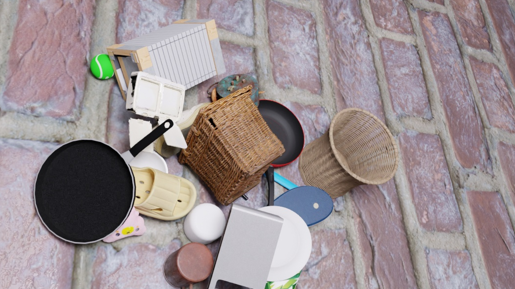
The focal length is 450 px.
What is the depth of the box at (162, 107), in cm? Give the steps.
Opposite edges: (132, 72), (185, 148)
True span across the line of sight ~ 21.5 cm
Span in pixels = sqrt((185 - 132)**2 + (148 - 72)**2) = 93 px
Depth = focal length * true span / span in pixels = 450 * 21.5 / 93 = 104.0 cm
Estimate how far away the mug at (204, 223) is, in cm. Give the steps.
Opposite edges: (183, 223), (226, 223)
True span across the line of sight ~ 10.5 cm
Span in pixels = 226 - 183 = 43 px
Depth = focal length * true span / span in pixels = 450 * 10.5 / 43 = 109.9 cm
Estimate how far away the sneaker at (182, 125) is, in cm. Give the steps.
Opposite edges: (209, 102), (159, 155)
True span across the line of sight ~ 19.0 cm
Span in pixels = sqrt((209 - 159)**2 + (155 - 102)**2) = 73 px
Depth = focal length * true span / span in pixels = 450 * 19.0 / 73 = 117.1 cm
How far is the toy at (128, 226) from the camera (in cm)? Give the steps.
Opposite edges: (135, 208), (103, 241)
True span across the line of sight ~ 10.5 cm
Span in pixels = sqrt((135 - 103)**2 + (241 - 208)**2) = 46 px
Depth = focal length * true span / span in pixels = 450 * 10.5 / 46 = 102.7 cm
